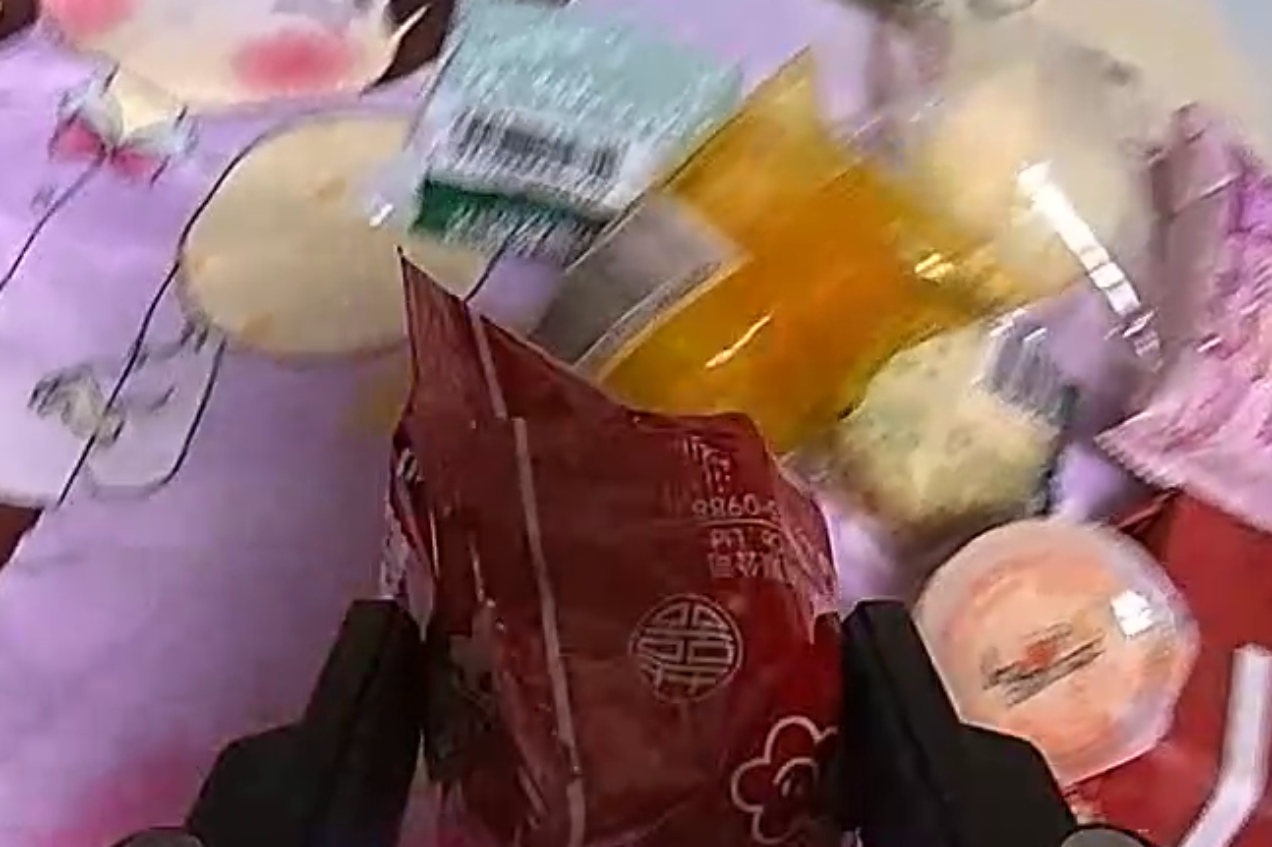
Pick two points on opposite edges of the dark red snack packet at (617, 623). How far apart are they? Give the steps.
Real size ≈ 3.8 cm
Edges: (438, 641), (838, 602)
Size in pixels = √((838 − 438)² + (641 − 602)²) = 402 px
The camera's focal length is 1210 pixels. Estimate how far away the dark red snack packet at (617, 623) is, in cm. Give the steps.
Depth = focal length × real size / size in pixels = 1210 × 3.8 / 402 = 11.4 cm
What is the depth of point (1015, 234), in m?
0.247
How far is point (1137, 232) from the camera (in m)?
0.250
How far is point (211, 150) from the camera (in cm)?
25.0
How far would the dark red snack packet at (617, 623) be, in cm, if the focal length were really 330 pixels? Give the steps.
Depth = focal length × real size / size in pixels = 330 × 3.8 / 402 = 3.1 cm
